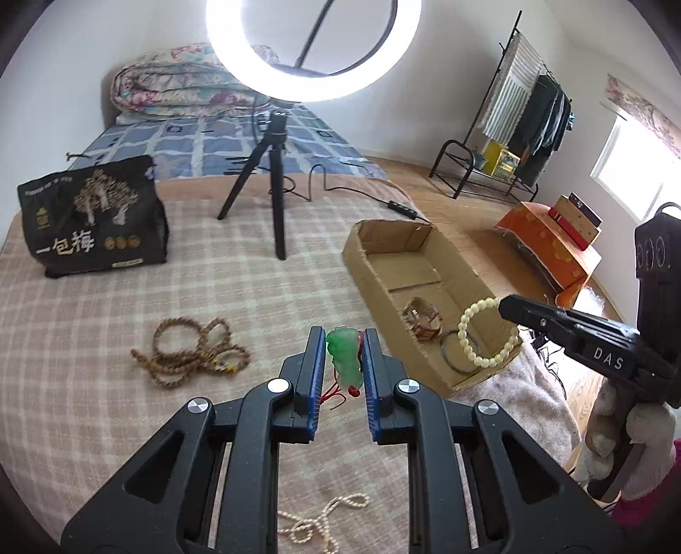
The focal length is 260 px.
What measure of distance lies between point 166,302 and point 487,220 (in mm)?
1921

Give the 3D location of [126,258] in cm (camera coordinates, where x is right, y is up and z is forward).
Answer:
(-27.7, 1.3, 25.5)

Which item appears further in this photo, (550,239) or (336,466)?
(550,239)

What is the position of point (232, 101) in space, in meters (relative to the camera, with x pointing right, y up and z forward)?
(-0.437, 0.670, 0.828)

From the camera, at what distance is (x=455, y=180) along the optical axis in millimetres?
2053

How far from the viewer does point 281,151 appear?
12.47 inches

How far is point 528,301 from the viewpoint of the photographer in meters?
0.151

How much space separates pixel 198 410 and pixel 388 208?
556mm

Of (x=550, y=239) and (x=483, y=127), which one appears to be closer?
(x=550, y=239)

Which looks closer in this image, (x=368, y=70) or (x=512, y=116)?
(x=368, y=70)

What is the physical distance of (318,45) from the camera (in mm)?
1112

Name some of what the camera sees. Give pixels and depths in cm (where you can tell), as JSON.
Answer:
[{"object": "green jade pendant", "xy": [345, 357], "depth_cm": 11.6}, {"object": "cardboard box", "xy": [370, 255]}, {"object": "pearl strand", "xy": [315, 520]}, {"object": "brown bead necklace", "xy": [187, 353]}, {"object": "pale yellow bead bracelet", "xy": [480, 336]}, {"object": "black printed bag", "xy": [91, 217]}]

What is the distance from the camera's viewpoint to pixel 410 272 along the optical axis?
0.411 m

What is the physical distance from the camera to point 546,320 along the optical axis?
13.0 cm

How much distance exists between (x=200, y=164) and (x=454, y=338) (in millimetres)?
640

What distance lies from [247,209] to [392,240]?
9.90 inches

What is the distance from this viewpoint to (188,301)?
10.63 inches

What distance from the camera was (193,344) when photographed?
0.778 ft
